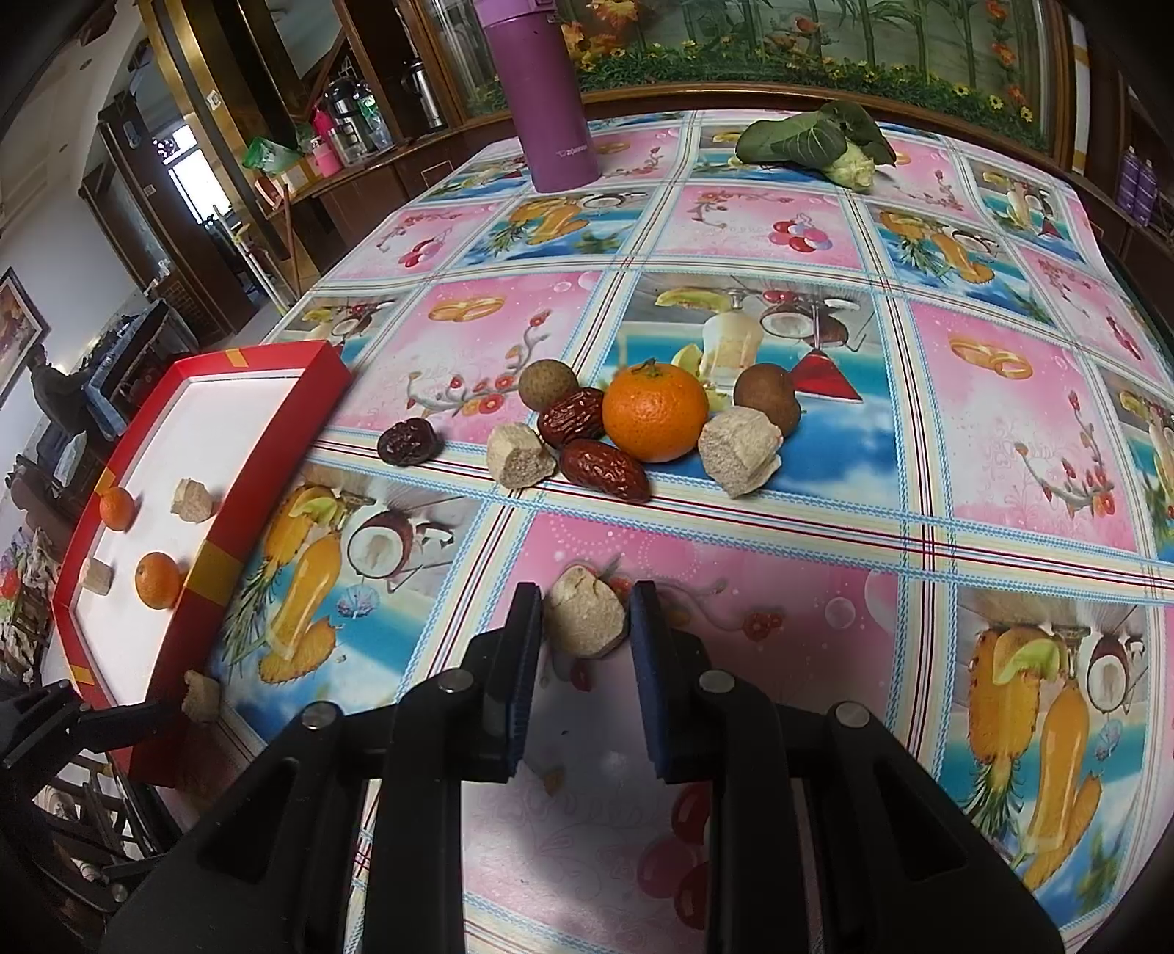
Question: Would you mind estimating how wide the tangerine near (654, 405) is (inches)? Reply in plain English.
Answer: The estimated width of the tangerine near (654, 405) is 1.3 in.

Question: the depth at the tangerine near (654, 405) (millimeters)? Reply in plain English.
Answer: The tangerine near (654, 405) has a depth from the camera of 137 mm.

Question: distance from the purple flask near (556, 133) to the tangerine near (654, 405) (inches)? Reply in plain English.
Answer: Measured in 3D, the distance from the purple flask near (556, 133) to the tangerine near (654, 405) is 12.5 in.

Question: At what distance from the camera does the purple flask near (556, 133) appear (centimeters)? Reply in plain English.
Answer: The purple flask near (556, 133) appears at a camera distance of 29.6 cm.

